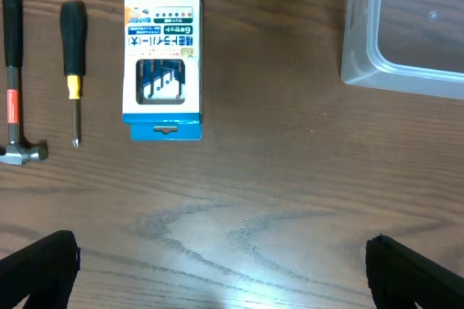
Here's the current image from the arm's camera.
Operator: In the gripper's own coordinates, how far up or down is the box @ x=162, y=11 from its approach axis? Answer in metres. A rough figure will do.
Robot: up: 0.06 m
Operator: What depth would a depth sensor at the camera report for the dark screwdriver handle @ x=72, y=12? Answer in metres. A rough figure will do.
Robot: roughly 0.31 m
Operator: The dark screwdriver handle @ x=72, y=12: lateral and vertical shift needed to align the TCP? Answer in metres. A rough figure will do.
Robot: left: 0.16 m, up: 0.06 m
Operator: Does the hammer appear on the right-hand side relative to the gripper? Answer yes or no.
Robot: no
Operator: Tell me whether the box @ x=162, y=11 is left or right of the end effector.
Robot: left
